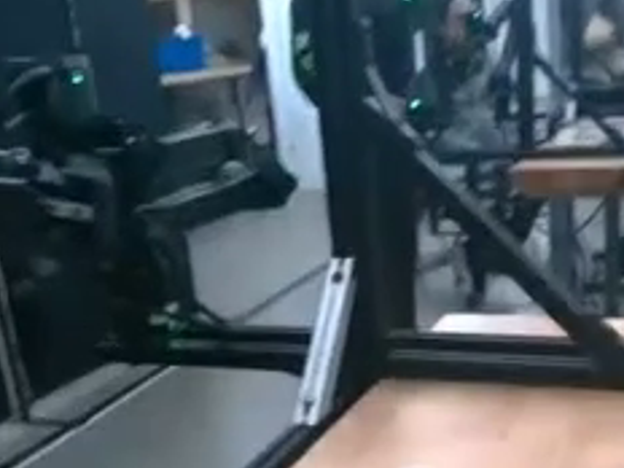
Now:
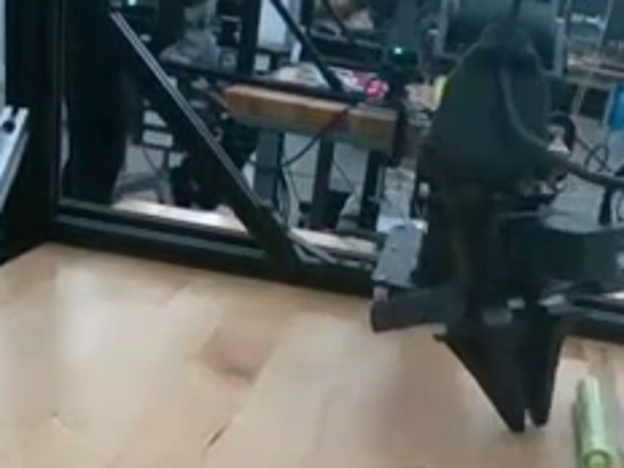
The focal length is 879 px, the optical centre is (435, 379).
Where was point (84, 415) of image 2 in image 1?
out of view
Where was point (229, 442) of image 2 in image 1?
out of view
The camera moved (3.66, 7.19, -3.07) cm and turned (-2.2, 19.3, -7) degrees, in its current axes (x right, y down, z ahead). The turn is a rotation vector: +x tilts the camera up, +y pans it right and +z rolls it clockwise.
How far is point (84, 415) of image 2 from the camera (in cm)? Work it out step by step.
Same point in image 1: out of view, so can't triangulate
Estimated depth ≈ 53.1 cm
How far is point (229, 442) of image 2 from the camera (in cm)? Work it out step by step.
Same point in image 1: out of view, so can't triangulate
Estimated depth ≈ 52.9 cm
